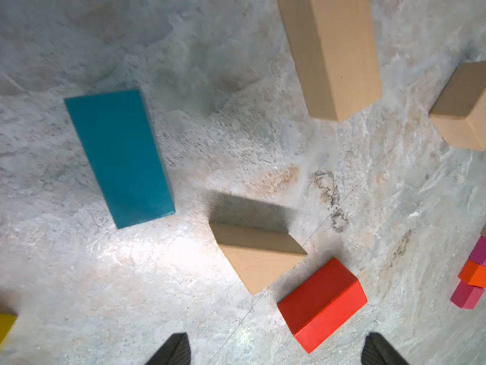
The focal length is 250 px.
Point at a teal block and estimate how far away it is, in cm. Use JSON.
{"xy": [109, 117], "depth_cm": 9.0}
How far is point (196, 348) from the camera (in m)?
0.174
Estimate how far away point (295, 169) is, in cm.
15.6
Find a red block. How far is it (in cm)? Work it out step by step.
Location: (328, 298)
Edges: (290, 331), (355, 277)
Size in pixels = sqrt((355 - 290)^2 + (331 - 277)^2) = 85 px
Actual size ≈ 5.7 cm
Depth = focal length * actual size / size in pixels = 250 * 5.7 / 85 = 16.8 cm
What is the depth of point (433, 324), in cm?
31.0
